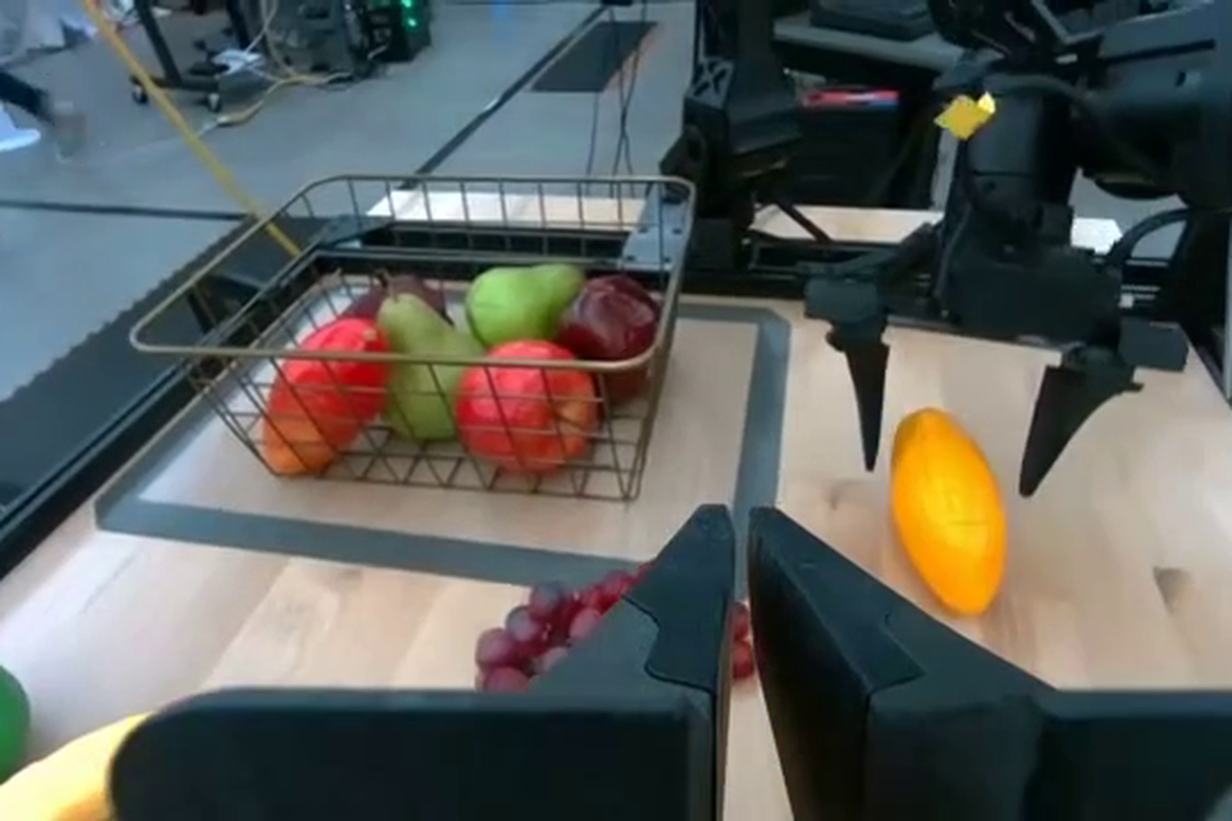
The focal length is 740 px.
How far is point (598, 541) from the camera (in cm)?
41.9
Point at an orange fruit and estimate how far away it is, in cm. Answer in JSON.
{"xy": [947, 511], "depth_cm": 36.1}
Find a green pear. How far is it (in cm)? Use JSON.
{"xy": [516, 297], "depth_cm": 49.5}
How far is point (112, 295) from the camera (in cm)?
243.0
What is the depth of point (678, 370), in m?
0.54
